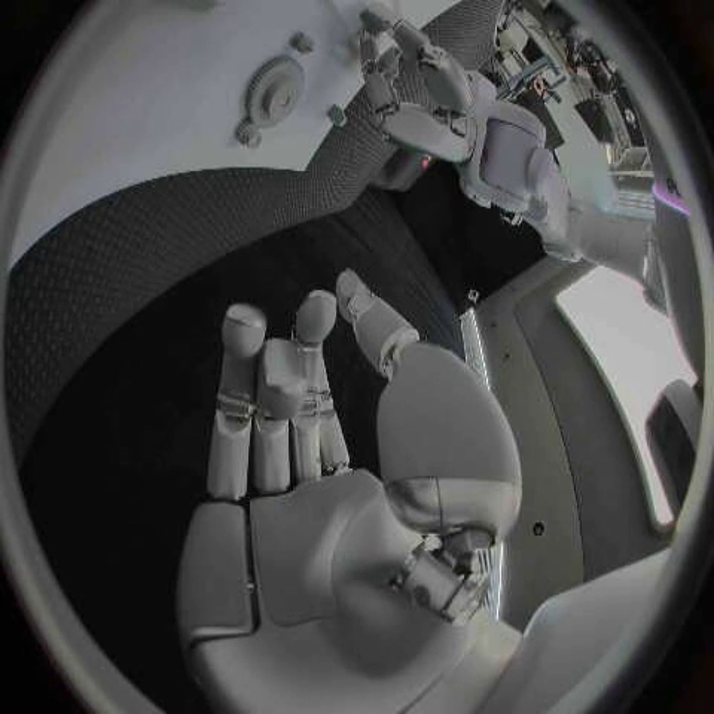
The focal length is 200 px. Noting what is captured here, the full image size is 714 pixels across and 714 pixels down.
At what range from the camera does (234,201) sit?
20.8cm

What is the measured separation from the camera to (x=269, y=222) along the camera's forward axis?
33.8 cm

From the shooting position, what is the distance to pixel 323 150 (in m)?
0.276

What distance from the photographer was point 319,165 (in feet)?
1.006

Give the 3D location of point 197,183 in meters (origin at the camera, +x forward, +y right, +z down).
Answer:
(0.135, -0.154, -0.138)

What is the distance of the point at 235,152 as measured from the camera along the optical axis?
0.144 m

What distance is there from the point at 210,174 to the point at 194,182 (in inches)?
0.77

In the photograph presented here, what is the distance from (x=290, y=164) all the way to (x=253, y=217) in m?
0.094

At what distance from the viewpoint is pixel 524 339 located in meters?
1.862

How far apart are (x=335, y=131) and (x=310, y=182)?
0.340 feet

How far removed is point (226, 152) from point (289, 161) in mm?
120

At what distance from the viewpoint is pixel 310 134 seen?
0.693 feet

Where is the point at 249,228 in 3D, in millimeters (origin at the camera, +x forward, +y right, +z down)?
(291, -175, -175)

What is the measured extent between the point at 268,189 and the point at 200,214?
0.395 ft

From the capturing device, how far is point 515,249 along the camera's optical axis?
7.061 ft

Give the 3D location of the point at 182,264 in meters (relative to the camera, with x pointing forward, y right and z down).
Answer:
(0.197, -0.223, -0.097)

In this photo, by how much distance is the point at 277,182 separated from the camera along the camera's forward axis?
0.254 metres
